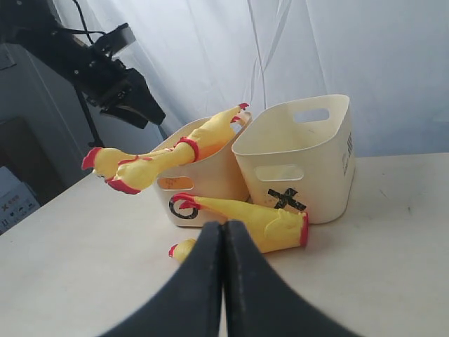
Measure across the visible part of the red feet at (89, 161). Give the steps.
Real size ≈ 3.9 cm
Endpoints: (85, 169), (96, 148)
Apparent size = √((96 − 85)² + (169 − 148)²) = 24 px
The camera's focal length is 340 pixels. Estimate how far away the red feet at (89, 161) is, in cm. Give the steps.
Depth = focal length × real size ÷ apparent size = 340 × 3.9 ÷ 24 = 55.2 cm
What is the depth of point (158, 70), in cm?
106.9
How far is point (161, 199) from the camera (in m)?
0.662
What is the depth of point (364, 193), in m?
0.600
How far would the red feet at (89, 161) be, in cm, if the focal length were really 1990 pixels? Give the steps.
Depth = focal length × real size ÷ apparent size = 1990 × 3.9 ÷ 24 = 323.4 cm
